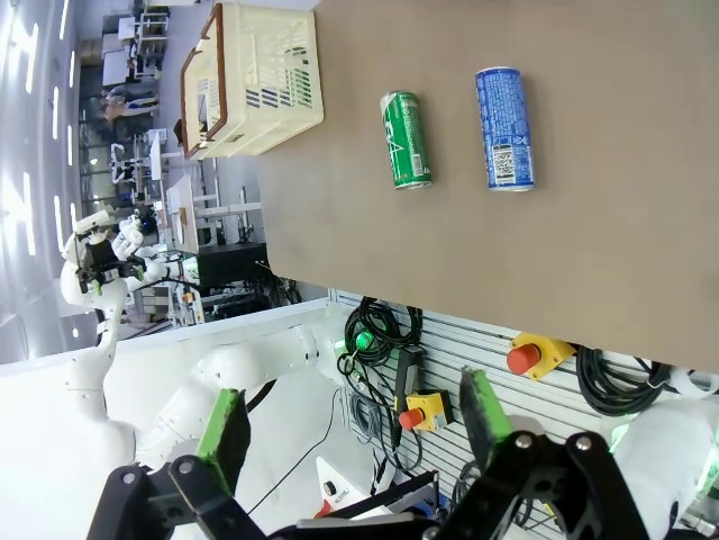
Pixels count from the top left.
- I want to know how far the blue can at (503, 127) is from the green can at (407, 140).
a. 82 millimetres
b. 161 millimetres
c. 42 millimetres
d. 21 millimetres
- b.
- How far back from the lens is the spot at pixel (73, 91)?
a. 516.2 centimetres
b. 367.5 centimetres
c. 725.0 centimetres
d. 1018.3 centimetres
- a.
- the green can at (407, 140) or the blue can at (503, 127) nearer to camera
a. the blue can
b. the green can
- a.
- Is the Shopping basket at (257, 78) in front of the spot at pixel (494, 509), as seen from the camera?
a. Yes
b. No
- b.
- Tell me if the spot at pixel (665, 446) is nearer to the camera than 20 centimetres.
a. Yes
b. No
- b.
